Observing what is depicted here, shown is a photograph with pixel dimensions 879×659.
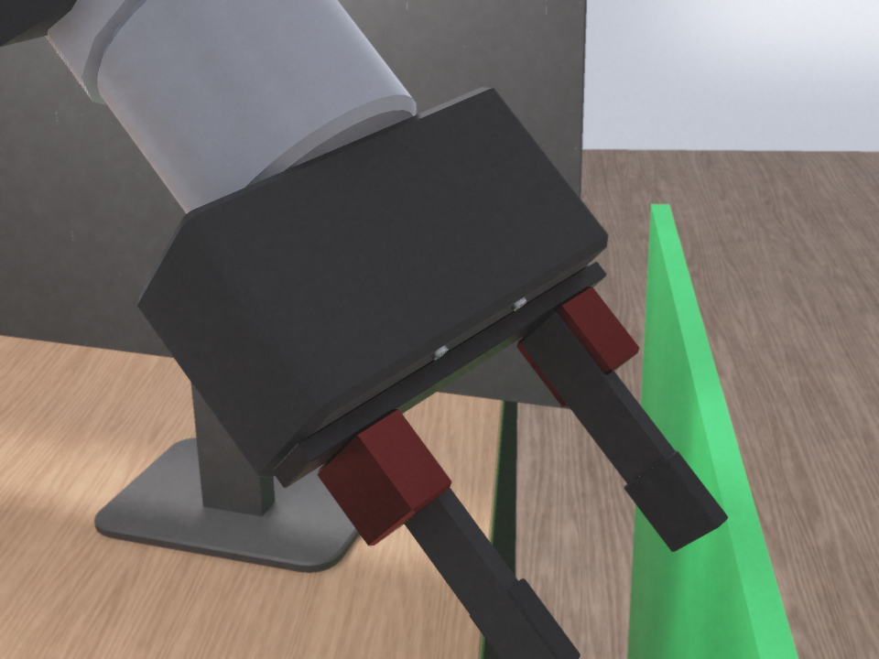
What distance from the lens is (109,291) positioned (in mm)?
1047

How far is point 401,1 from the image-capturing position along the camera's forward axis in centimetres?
87.6

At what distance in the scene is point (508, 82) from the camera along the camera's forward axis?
87.4cm

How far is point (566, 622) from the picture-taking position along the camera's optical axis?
2.088 m

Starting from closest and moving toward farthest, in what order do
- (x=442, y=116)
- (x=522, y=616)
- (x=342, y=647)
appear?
(x=522, y=616) → (x=442, y=116) → (x=342, y=647)

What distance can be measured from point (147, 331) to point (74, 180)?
0.445 feet

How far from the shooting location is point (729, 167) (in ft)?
15.264

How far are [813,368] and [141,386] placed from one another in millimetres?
2071

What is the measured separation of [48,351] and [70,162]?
17.34 inches

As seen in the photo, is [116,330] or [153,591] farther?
[116,330]

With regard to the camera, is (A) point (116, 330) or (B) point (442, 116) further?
(A) point (116, 330)

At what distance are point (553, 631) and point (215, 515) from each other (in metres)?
0.764

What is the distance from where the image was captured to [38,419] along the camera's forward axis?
124.5 cm

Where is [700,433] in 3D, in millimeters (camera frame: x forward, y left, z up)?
(937, -193, -77)

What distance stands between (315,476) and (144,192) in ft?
0.951

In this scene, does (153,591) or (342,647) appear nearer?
(342,647)

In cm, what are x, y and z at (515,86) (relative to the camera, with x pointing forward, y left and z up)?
(87.3, -5.2, 16.7)

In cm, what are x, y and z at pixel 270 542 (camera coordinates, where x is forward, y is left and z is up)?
(101.3, 13.5, -17.0)

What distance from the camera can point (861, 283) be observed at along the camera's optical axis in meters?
3.524

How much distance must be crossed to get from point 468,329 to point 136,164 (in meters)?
0.706

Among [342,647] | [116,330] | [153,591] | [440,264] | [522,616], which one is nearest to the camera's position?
[522,616]

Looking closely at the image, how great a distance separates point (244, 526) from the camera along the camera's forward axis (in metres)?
1.036

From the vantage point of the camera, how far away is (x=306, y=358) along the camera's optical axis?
1.025ft
